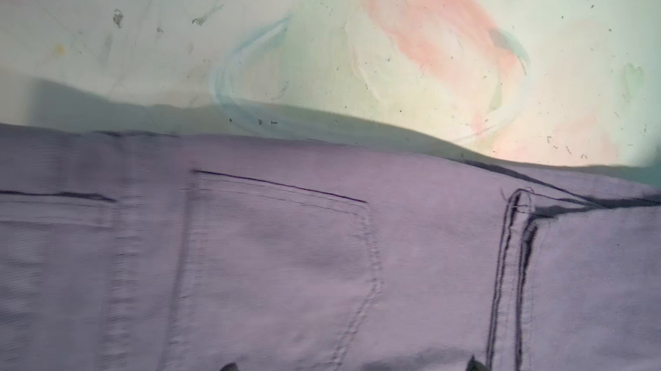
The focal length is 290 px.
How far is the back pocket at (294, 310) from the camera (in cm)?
16.9
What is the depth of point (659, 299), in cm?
29.9
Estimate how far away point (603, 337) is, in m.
0.289
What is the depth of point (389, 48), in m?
0.222
